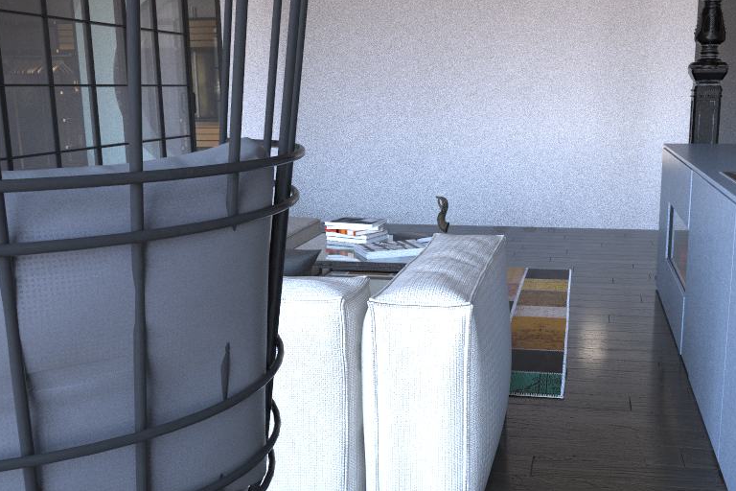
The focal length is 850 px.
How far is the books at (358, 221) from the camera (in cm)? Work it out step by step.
Edge pixels: (325, 222), (384, 224)
Actual span: about 30.5 cm
Span in the image = sqrt((384 - 325)^2 + (224 - 222)^2) = 59 px
Depth = focal length * actual span / span in the image = 850 * 30.5 / 59 = 439.4 cm
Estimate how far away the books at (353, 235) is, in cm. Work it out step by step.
Edge pixels: (326, 237), (388, 236)
Actual span: about 32.0 cm
Span in the image = sqrt((388 - 326)^2 + (237 - 236)^2) = 62 px
Depth = focal length * actual span / span in the image = 850 * 32.0 / 62 = 438.7 cm
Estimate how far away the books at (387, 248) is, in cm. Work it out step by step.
Edge pixels: (354, 253), (426, 245)
Actual span: about 33.8 cm
Span in the image = sqrt((426 - 354)^2 + (253 - 245)^2) = 72 px
Depth = focal length * actual span / span in the image = 850 * 33.8 / 72 = 399.0 cm
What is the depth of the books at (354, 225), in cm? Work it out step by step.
Edge pixels: (324, 224), (384, 224)
Actual span: about 30.8 cm
Span in the image = 384 - 324 = 60 px
Depth = focal length * actual span / span in the image = 850 * 30.8 / 60 = 436.3 cm
